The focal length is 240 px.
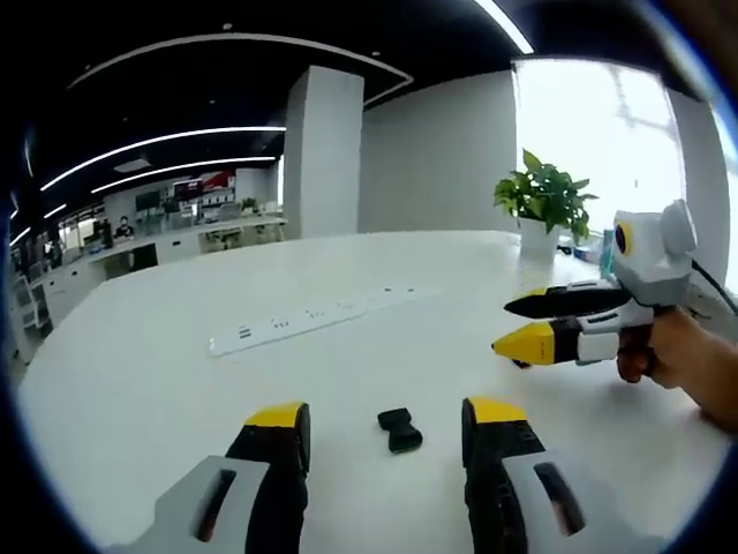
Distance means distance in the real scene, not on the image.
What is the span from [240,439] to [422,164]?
3.144m

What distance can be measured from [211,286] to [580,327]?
46.1 cm

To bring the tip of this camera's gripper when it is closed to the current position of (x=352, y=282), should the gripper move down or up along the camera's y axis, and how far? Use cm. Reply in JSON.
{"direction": "up", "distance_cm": 5.9}

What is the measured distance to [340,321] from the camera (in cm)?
25.1

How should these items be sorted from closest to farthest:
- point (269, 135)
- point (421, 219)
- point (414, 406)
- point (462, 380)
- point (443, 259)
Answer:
point (414, 406)
point (462, 380)
point (443, 259)
point (421, 219)
point (269, 135)

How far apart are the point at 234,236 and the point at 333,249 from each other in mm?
3367

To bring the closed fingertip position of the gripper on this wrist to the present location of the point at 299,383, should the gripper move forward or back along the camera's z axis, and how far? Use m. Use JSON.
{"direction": "forward", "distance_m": 0.037}

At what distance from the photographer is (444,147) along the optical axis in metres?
2.415

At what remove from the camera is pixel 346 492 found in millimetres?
87

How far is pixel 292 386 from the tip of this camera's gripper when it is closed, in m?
0.071

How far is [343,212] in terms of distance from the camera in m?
2.504

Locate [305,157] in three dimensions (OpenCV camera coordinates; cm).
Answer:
(-73.0, -128.2, 208.0)

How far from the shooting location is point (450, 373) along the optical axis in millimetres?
177

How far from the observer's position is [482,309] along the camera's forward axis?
0.285 m

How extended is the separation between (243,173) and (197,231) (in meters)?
3.759

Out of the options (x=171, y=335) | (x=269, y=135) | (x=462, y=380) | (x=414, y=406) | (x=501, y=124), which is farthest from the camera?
(x=269, y=135)

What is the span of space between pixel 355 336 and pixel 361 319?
0.118 feet

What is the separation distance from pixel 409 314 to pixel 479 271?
0.795 ft

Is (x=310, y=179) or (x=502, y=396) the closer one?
(x=502, y=396)

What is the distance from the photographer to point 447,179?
2.492 meters

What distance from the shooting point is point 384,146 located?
10.375 ft

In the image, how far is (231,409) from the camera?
127mm

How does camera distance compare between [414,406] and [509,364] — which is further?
[509,364]

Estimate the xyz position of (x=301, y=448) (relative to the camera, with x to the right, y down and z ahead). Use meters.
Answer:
(-0.029, 0.060, 0.075)

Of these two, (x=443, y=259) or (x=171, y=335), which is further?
(x=443, y=259)

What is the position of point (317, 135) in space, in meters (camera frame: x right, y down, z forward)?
(-0.625, -1.547, 2.078)

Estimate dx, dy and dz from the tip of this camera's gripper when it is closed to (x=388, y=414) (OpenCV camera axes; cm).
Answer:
(0.8, 2.5, 0.8)
